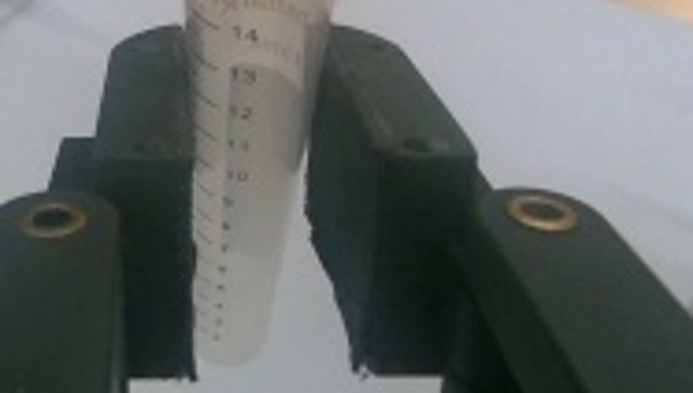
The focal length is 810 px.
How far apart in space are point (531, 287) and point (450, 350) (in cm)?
2.1

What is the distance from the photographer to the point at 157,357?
0.270 feet

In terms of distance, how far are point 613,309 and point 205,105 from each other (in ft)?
0.140

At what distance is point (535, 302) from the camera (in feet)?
0.217

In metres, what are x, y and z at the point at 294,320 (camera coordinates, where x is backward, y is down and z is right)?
(-0.243, 0.036, -0.016)

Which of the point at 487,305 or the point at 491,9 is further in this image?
the point at 491,9

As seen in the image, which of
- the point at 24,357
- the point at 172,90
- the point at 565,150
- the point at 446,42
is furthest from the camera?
the point at 446,42

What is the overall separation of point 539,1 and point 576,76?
4.6 cm

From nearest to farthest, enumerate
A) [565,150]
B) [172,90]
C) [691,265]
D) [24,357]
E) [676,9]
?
1. [24,357]
2. [172,90]
3. [691,265]
4. [565,150]
5. [676,9]

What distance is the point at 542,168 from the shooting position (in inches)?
11.38

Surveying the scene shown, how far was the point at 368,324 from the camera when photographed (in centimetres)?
8.6

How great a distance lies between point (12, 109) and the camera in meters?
0.283

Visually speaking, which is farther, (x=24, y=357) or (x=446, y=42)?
(x=446, y=42)

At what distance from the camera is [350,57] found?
0.298 feet

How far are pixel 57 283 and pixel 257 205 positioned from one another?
0.040 metres

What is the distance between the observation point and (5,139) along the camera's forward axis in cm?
27.4

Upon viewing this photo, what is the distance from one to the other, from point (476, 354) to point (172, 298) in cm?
2.9

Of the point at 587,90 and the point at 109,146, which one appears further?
the point at 587,90

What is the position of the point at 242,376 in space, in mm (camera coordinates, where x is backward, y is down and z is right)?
(-230, 50, -30)

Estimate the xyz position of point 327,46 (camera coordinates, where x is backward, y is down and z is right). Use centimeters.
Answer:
(-9.3, -1.7, -0.2)

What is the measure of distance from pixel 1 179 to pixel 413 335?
0.216m

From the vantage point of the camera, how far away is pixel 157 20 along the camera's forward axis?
323mm

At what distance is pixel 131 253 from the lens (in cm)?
7.7
